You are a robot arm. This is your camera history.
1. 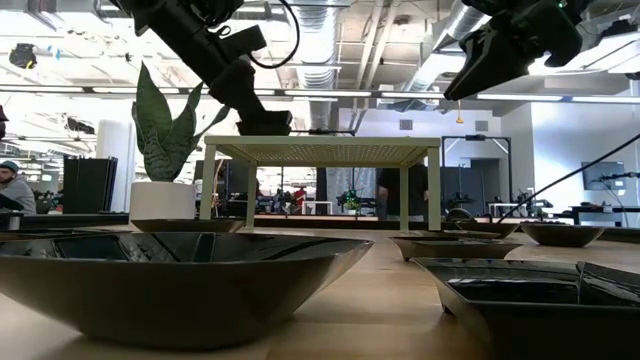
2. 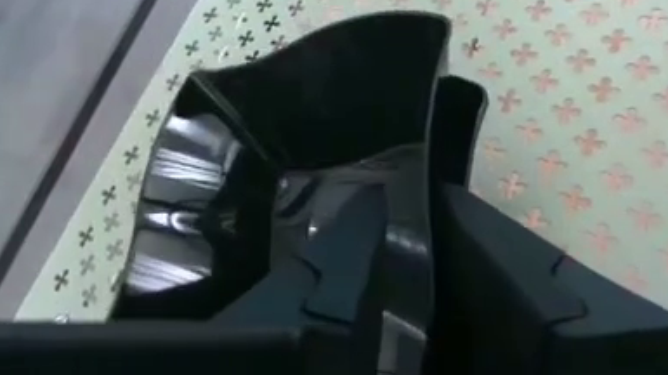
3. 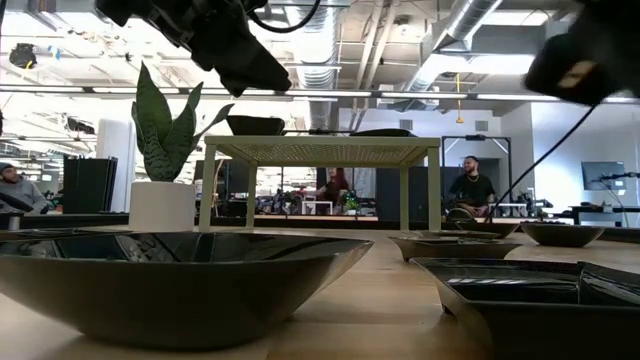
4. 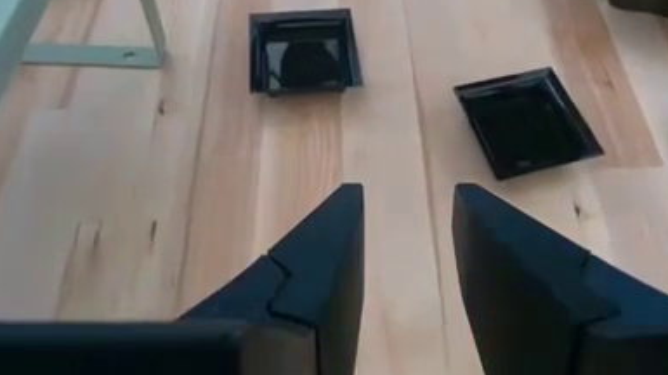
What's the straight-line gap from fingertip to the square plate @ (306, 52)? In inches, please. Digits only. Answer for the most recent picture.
9.3
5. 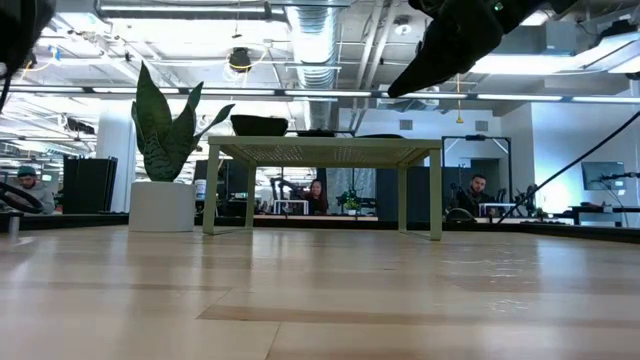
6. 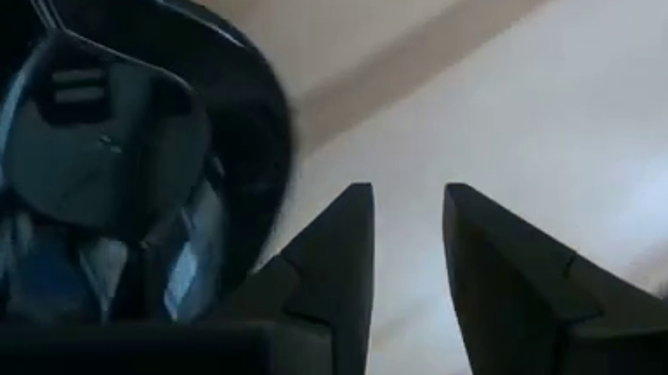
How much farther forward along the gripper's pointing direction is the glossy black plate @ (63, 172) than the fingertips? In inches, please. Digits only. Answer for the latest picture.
0.7
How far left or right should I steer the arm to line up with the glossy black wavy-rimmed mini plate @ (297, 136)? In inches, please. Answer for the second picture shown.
left by 1.1
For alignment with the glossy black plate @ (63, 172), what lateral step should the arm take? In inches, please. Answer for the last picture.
left by 3.1
